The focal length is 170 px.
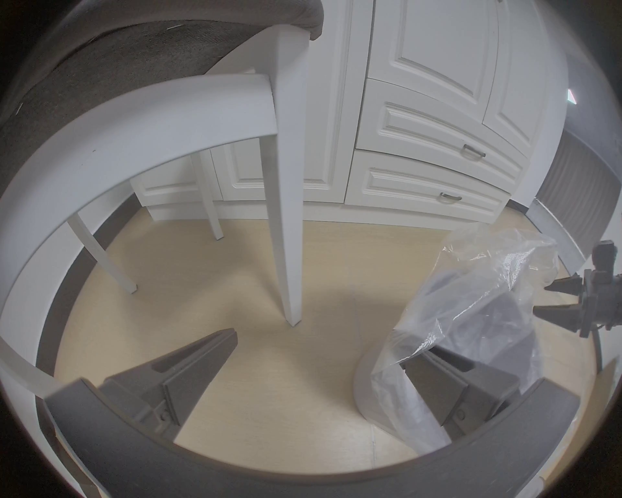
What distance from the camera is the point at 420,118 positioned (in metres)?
0.32

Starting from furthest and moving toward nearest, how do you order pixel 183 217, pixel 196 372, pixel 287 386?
pixel 183 217
pixel 287 386
pixel 196 372

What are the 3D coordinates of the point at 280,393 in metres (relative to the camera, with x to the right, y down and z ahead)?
(-0.055, 0.265, 0.249)

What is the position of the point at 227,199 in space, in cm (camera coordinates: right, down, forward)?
(-27.4, -16.7, 50.9)

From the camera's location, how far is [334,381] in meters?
0.27

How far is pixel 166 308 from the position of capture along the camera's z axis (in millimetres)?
334

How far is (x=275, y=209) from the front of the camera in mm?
140

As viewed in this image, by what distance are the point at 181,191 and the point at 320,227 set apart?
0.51 meters

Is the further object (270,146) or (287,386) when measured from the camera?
(287,386)

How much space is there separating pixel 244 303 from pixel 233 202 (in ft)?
1.14

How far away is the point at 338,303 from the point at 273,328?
161 millimetres

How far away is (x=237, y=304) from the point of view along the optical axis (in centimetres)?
36.8

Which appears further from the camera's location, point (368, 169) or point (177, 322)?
point (368, 169)

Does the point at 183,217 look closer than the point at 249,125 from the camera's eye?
No

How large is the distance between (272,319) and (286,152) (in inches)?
13.29

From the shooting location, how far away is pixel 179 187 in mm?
465

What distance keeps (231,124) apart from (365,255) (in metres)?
0.48

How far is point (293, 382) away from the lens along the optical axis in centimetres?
26.5

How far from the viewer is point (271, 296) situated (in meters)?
0.39

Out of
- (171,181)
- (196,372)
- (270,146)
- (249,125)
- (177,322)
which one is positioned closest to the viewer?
(196,372)

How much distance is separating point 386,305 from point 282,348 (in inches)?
10.43

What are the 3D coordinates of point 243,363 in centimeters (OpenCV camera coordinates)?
(-13.4, 22.6, 28.0)

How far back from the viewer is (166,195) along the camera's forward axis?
18.62 inches
